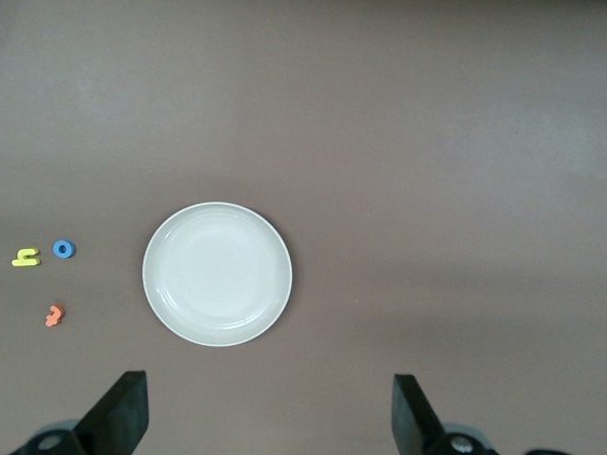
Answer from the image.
| depth reading for the beige plate at (217, 273) | 57.3 centimeters |
| sensor-to-surface at (557, 217) distance | 57.6 centimeters |
| the surface at (235, 200) distance to camera | 56.5 centimeters |
